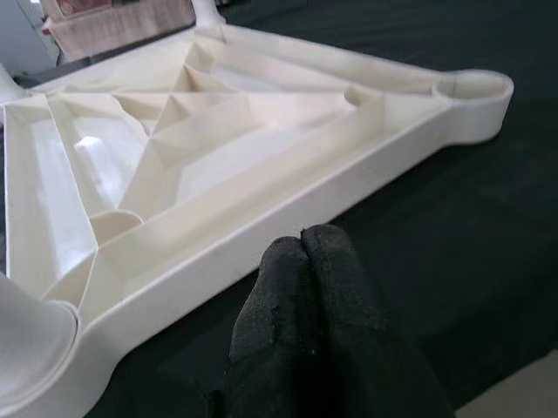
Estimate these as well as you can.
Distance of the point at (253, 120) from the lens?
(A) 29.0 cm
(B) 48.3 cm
(A) 29.0 cm
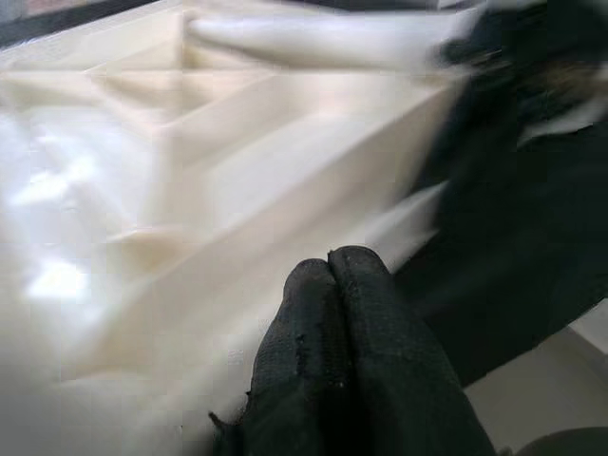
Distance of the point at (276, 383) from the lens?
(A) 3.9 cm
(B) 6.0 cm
(B) 6.0 cm
